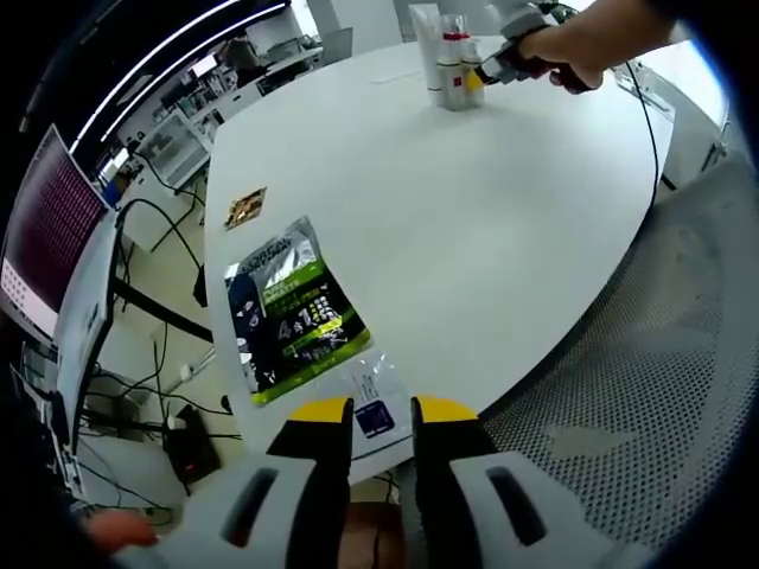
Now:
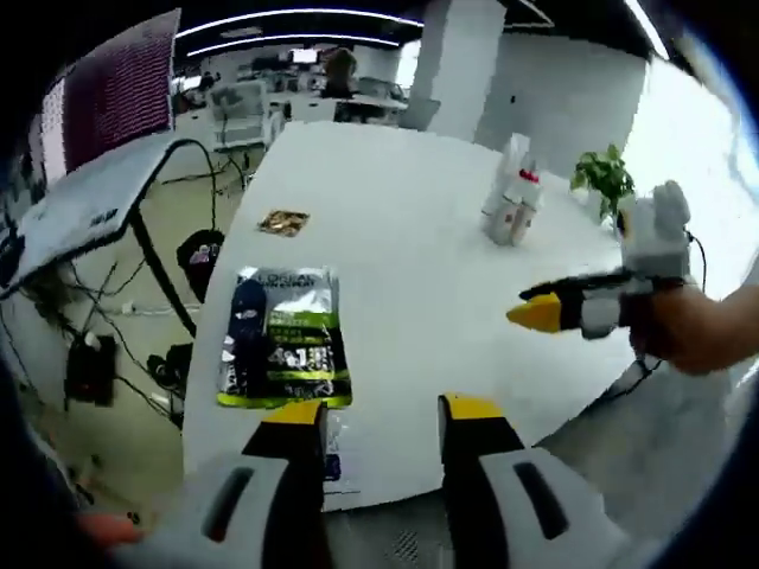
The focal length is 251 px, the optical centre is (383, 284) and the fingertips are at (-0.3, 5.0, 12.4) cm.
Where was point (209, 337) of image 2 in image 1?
[225, 349]
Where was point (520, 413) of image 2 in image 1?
[577, 249]
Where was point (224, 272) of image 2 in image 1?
[214, 284]
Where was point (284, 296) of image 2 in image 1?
[269, 272]
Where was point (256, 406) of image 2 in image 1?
[287, 388]
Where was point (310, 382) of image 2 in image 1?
[322, 338]
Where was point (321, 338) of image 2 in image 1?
[317, 289]
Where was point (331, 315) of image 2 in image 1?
[317, 262]
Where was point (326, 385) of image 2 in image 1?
[338, 334]
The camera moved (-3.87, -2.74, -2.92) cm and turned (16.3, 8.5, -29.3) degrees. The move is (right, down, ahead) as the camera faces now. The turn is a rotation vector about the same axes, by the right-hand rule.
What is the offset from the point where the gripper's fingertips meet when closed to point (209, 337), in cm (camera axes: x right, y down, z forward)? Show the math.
Same point in image 1: (225, 349)
Lens distortion: large, but it mostly cancels out here
With the camera's turn undone = (225, 349) rotated by (-16.3, -8.5, 29.3) degrees = (119, 324)
Disparity in x = 119 - 209 = -90 px
Pixels from centre = 119 - 383 = -264 px
Depth = (focal length * move right - pixels from centre * move ahead) / disparity = (251 * (-3.87) - (-264) * (-2.92)) / (-90) = (-971.37 - 770.88) / (-90) = -1742.25 / (-90) = 19.4 cm
Right of the camera: about -16.8 cm
Down from the camera: about 5.0 cm
Offset = (right, down, depth) - fingertips = (-16.8, 5.0, 19.4) - (-0.3, 5.0, 12.4) = (-16.5, 0.0, 7.0) cm
Between the fingers? no
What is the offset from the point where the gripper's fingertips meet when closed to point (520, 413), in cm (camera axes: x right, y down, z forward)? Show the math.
Same point in image 1: (577, 249)
Lens distortion: too large to triangulate
Depth by eye: about 21.4 cm
Right of the camera: about 14.6 cm
Down from the camera: about 13.8 cm
Offset = (right, down, depth) - fingertips = (14.6, 13.8, 21.4) - (-0.3, 5.0, 12.4) = (14.9, 8.8, 9.0) cm
Between the fingers? no
